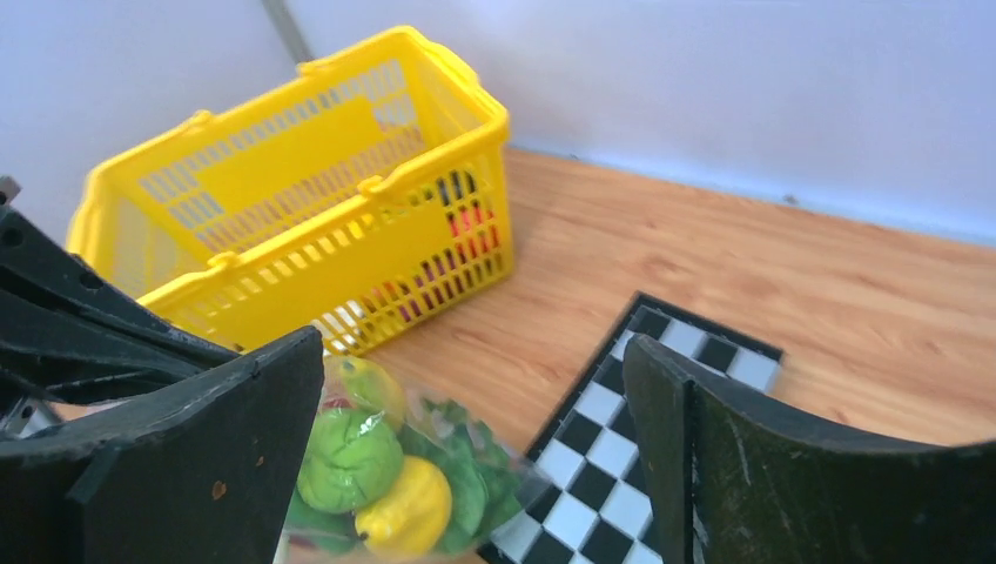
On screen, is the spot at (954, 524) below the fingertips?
Yes.
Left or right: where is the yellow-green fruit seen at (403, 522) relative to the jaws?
Pretty sure it's left.
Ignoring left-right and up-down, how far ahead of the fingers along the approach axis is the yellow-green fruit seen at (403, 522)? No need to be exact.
About 8 mm, forward only.
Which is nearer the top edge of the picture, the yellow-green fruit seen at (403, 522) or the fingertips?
The fingertips are nearer the top of the picture than the yellow-green fruit seen at (403, 522).
